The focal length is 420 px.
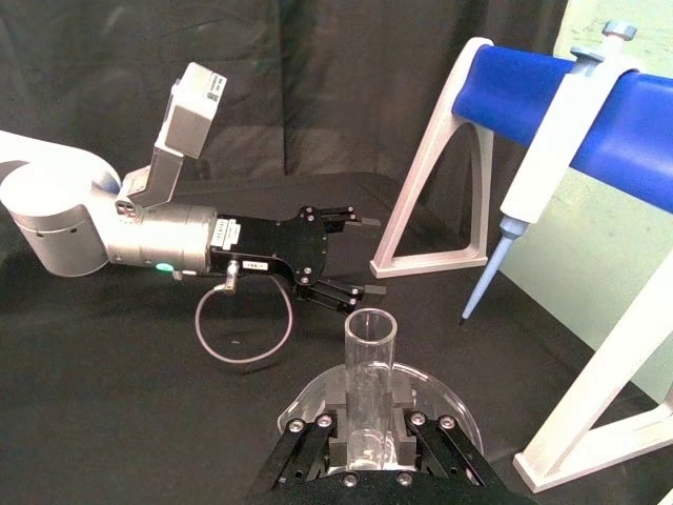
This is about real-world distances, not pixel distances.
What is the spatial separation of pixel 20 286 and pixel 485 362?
0.508m

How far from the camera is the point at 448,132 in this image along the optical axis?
17.45 inches

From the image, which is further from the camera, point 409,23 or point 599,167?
point 409,23

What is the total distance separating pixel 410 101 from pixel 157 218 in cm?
59.6

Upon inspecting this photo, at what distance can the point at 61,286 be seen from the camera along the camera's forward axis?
1.507 feet

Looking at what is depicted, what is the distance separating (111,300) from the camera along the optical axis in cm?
44.6

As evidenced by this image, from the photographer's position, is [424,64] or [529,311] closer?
[529,311]

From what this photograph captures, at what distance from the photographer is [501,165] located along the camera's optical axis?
0.829 meters

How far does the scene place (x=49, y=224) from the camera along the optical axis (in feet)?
0.987

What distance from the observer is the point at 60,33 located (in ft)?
1.895

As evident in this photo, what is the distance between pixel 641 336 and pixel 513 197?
122 millimetres

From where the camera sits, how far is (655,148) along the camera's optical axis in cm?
25.1

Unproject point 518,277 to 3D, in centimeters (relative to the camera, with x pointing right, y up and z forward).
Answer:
(41.1, -5.4, 92.6)

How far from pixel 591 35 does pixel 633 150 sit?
57.1 cm

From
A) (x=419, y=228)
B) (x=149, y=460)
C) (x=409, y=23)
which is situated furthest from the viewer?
(x=409, y=23)

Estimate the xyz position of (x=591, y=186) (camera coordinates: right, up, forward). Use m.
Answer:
(0.450, 0.117, 0.722)

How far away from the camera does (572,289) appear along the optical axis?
31.45 inches

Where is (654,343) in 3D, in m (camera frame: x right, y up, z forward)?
(0.184, -0.052, 0.236)

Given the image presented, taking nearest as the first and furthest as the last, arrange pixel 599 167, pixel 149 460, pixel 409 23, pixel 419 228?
pixel 599 167 → pixel 149 460 → pixel 419 228 → pixel 409 23

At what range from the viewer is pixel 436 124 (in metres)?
0.438

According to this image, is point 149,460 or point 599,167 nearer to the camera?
point 599,167

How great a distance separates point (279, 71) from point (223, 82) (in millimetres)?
479

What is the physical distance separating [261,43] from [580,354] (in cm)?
61.8
